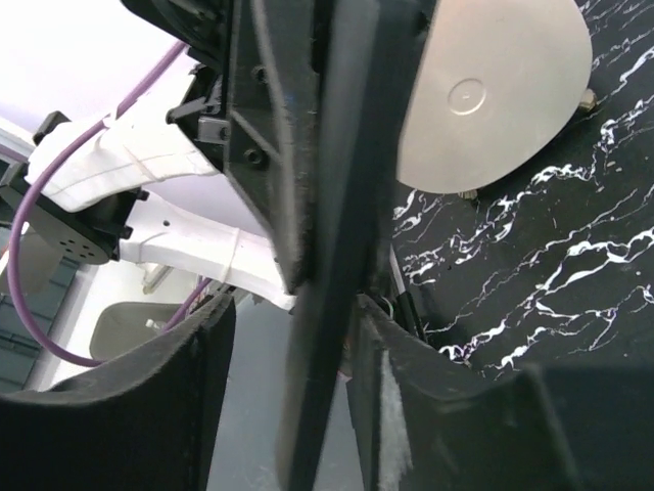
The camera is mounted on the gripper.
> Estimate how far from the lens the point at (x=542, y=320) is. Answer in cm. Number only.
41.6
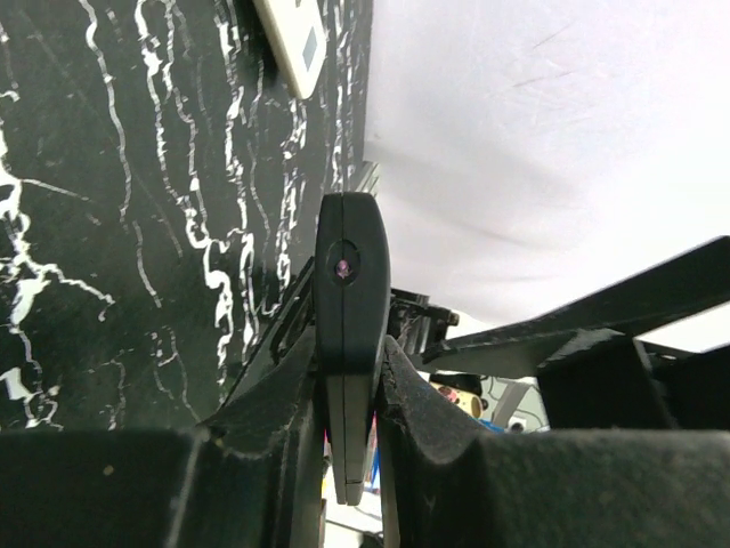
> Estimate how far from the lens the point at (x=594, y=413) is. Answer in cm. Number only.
21.1
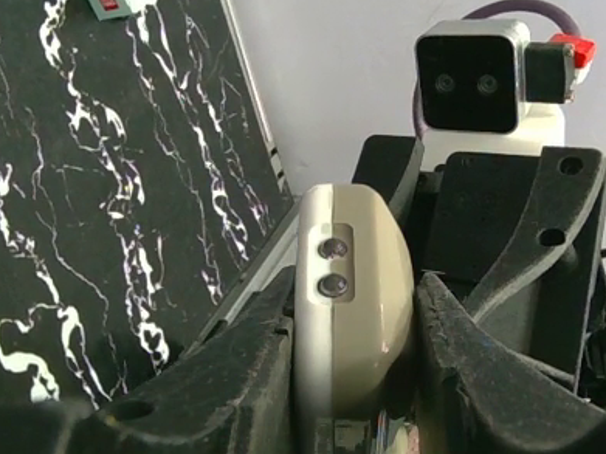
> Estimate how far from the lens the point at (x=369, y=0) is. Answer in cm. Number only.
68.2
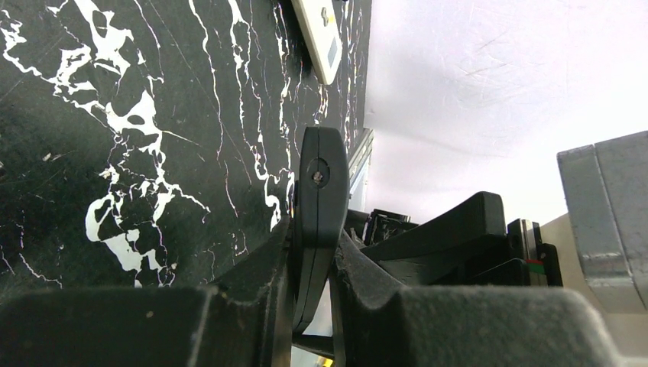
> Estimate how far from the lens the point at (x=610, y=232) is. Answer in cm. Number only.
8.2
